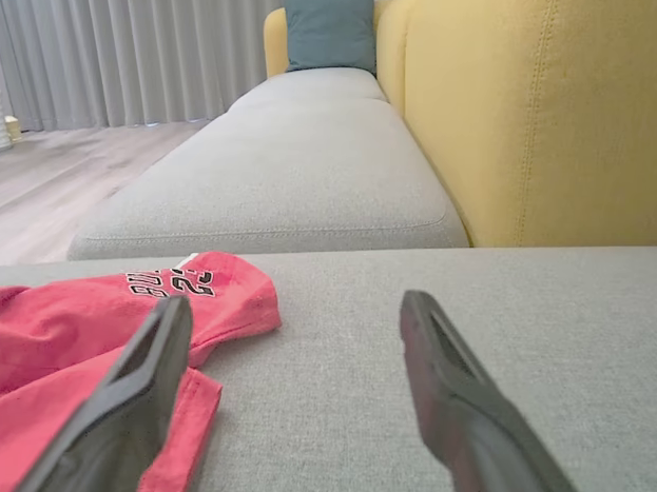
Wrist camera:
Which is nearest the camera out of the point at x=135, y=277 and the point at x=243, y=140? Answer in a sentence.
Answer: Between the point at x=135, y=277 and the point at x=243, y=140, the one more in the foreground is the point at x=135, y=277.
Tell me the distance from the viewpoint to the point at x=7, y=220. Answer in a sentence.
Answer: Relative to the camera, the point at x=7, y=220 sits at a depth of 186.5 cm.
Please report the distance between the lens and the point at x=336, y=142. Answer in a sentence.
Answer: The scene depth at the point at x=336, y=142 is 98.1 cm.
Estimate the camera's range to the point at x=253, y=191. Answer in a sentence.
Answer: The camera's distance to the point at x=253, y=191 comes out to 74.5 cm.
